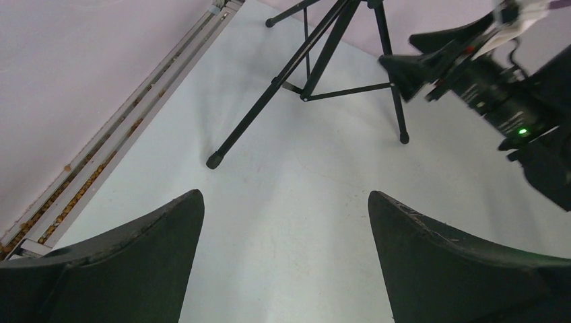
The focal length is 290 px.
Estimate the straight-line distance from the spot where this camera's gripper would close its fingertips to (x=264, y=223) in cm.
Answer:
28.5

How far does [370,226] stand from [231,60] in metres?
0.403

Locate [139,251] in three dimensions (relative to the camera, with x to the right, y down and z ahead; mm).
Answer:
(-44, 27, 87)

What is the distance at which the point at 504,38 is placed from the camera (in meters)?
0.300

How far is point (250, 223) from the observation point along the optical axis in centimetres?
41.7

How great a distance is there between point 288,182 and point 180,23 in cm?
40.0

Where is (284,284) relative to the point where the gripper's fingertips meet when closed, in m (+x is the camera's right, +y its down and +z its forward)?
(-0.002, 0.147, 0.239)

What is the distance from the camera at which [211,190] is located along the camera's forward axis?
0.425 metres

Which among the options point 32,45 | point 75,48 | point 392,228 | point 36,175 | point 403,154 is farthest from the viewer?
point 403,154

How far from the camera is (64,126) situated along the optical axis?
15.09 inches

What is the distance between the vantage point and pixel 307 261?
1.356 ft

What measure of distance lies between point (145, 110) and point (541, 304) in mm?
529

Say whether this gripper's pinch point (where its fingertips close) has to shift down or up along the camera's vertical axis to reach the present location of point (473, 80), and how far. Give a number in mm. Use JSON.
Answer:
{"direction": "up", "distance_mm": 115}

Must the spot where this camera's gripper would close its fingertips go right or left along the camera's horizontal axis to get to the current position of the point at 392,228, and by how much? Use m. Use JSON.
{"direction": "right", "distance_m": 0.044}

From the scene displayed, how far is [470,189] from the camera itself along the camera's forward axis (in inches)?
23.09

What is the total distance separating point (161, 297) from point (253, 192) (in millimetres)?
341

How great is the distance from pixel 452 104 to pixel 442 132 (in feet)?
0.394

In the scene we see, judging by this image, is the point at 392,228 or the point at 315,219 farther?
the point at 315,219

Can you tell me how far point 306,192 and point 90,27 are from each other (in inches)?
14.53

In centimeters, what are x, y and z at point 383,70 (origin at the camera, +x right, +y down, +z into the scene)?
(23.6, -22.5, 70.4)

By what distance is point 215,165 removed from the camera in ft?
1.436

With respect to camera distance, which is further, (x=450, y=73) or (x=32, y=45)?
(x=450, y=73)

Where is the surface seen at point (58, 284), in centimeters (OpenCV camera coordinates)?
(-4.5, 2.4, 5.6)

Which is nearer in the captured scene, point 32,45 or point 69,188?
point 32,45

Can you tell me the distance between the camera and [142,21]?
17.87 inches

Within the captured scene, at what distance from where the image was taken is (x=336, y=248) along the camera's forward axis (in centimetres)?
43.6

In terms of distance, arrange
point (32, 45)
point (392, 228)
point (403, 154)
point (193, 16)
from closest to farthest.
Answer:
1. point (392, 228)
2. point (32, 45)
3. point (403, 154)
4. point (193, 16)
